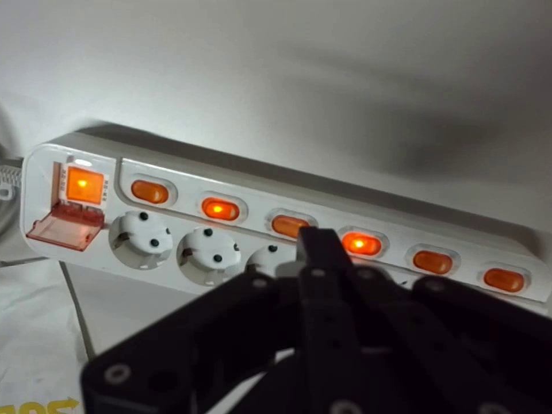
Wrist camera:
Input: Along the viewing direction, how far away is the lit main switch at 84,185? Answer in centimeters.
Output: 24.2 centimeters
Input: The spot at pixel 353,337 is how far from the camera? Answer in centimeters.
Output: 9.3 centimeters
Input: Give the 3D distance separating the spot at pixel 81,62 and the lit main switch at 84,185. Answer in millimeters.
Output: 76 millimeters
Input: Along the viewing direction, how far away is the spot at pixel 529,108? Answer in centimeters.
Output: 25.8 centimeters
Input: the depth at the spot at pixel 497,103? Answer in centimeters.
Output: 25.7 centimeters
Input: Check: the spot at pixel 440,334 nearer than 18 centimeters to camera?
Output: yes
